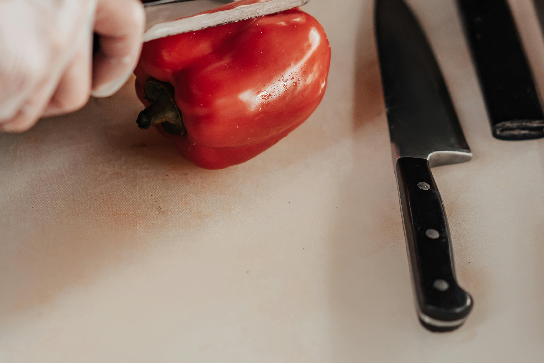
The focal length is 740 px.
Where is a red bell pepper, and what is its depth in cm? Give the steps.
Position in the image: (233, 84)
Edge pixels: (138, 119), (329, 50)
Apparent size = √((329 - 138)² + (119 - 50)²) = 203 px
True size ≈ 10.6 cm
Distance = focal length · true size / apparent size = 740 · 10.6 / 203 = 38.6 cm
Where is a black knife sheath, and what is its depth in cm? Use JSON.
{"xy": [498, 56], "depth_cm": 46.0}
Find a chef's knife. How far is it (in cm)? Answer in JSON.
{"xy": [180, 16], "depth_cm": 35.7}
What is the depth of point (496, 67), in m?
0.45
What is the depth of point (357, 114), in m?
0.44
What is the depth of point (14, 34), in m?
0.28
